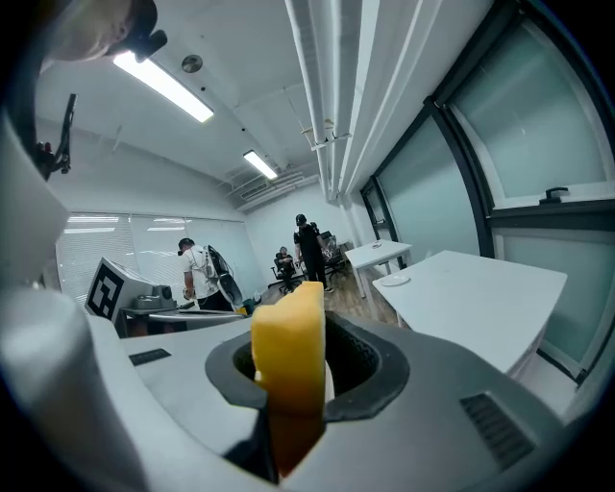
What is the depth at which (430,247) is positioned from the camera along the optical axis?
1.385 m

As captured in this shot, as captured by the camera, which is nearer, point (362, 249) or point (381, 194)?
point (362, 249)

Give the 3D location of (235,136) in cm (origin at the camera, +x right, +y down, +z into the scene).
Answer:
(-141.3, -206.2, 227.9)

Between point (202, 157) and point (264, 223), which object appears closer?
point (202, 157)

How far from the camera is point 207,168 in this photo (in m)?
2.798

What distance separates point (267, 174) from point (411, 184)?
2882mm

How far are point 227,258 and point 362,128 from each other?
3.700 metres

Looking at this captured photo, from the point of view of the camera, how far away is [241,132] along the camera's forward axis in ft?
7.291

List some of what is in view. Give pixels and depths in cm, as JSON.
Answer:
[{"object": "bread", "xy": [287, 336], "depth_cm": 6.0}]

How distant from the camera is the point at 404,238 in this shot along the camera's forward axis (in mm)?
2017

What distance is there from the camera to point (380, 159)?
1566mm

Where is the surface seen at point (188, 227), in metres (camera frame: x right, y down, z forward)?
(-2.430, -0.323, 2.453)

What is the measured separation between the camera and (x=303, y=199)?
440.3 cm

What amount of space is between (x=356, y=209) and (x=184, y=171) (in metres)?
4.058

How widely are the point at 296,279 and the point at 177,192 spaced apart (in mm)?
3610

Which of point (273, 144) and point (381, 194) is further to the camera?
point (273, 144)

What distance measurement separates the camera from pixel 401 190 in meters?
1.618

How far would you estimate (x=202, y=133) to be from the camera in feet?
6.015
